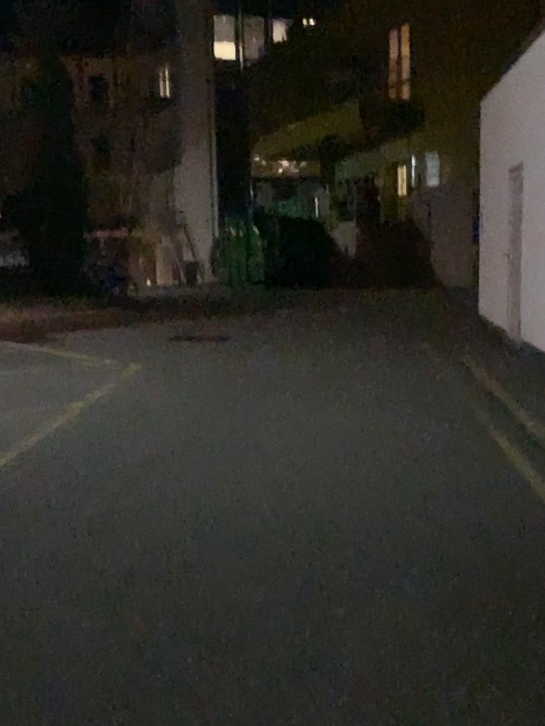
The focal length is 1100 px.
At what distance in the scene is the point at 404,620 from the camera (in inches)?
157

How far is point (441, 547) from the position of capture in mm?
4690

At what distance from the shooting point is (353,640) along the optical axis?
381cm

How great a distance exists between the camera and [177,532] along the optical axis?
4843mm

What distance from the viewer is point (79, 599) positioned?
415 cm
